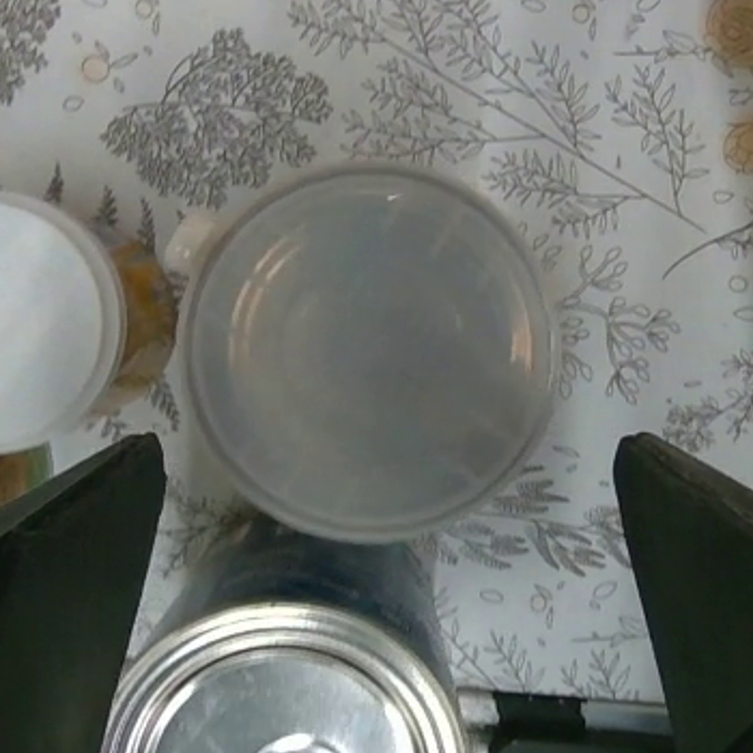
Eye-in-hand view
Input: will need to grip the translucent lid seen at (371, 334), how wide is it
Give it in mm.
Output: Approx. 62 mm
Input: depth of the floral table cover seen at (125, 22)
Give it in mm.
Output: Approx. 279 mm
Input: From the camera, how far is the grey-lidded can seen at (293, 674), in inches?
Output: Approx. 7.1 in
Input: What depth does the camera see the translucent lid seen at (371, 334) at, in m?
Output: Approx. 0.144 m
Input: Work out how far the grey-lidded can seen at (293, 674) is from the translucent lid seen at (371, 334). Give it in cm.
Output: Approx. 8.3 cm
